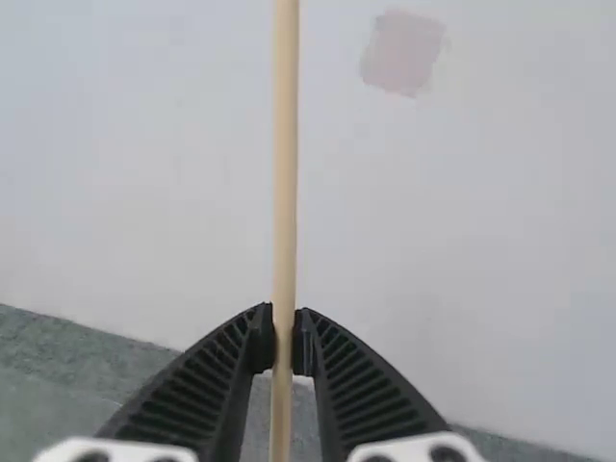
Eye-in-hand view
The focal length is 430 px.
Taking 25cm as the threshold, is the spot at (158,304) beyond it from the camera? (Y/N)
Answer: Y
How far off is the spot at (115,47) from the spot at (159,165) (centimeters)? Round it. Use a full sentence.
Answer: The vector from the spot at (159,165) to the spot at (115,47) has a length of 11cm.
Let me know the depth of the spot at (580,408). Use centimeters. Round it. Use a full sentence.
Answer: The camera is separated from the spot at (580,408) by 47cm.
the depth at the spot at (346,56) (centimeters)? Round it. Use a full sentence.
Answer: The distance between the lens and the spot at (346,56) is 36cm.
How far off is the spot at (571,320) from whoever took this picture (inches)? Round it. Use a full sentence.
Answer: In this image, the depth of the spot at (571,320) is roughly 17in.
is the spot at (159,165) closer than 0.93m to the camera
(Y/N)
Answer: Y
